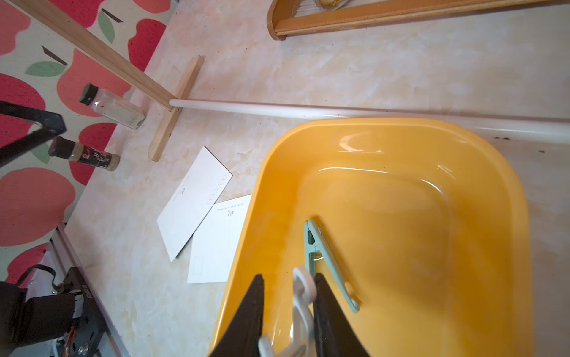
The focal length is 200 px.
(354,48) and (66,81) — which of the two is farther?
(66,81)

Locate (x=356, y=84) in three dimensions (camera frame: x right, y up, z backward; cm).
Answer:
(8.3, 9.7, -23.6)

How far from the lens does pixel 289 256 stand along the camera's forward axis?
0.202 metres

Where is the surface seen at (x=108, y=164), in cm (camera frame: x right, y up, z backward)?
(-41.7, 1.8, -46.7)

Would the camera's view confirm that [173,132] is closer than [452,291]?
No

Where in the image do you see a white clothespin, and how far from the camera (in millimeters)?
(303, 287), 80 millimeters

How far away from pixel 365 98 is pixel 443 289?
178 millimetres

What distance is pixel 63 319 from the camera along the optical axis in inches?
12.67

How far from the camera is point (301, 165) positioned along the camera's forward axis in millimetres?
202

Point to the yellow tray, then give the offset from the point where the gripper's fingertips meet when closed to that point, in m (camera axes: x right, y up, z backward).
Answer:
[385, 121], offset (0.072, 0.085, -0.051)

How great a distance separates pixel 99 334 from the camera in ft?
1.017

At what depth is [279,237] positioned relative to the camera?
0.198 metres

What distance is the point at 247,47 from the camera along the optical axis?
36.7 cm

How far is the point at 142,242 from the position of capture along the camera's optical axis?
1.118 ft

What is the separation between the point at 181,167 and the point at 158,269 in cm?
15.4

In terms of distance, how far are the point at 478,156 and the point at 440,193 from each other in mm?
48

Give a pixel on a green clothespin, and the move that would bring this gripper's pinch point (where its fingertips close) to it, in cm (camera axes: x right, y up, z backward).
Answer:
(327, 255), offset (3.6, -1.8, -8.1)

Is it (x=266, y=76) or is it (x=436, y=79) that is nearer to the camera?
(x=436, y=79)

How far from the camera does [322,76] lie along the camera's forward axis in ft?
0.862

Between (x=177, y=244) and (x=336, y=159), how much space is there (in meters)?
0.259
